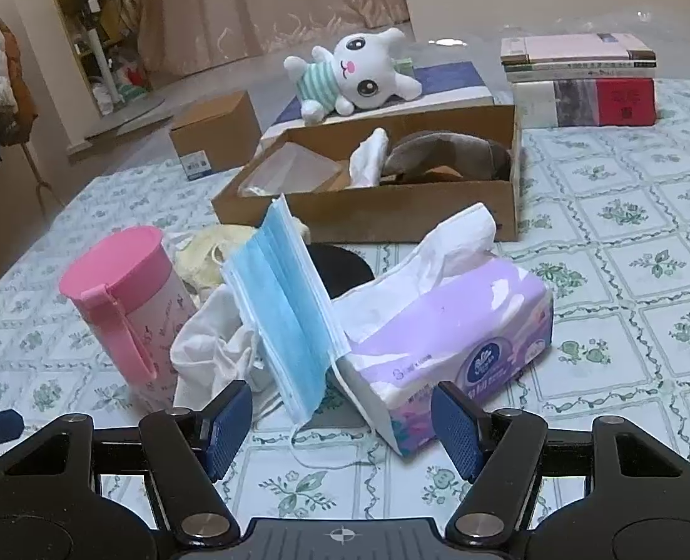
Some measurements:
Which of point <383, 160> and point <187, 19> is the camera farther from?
point <187, 19>
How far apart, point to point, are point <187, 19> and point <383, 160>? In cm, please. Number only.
211.6
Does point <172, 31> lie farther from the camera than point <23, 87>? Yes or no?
Yes.
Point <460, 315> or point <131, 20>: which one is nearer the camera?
point <460, 315>
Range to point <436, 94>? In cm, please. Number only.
66.0
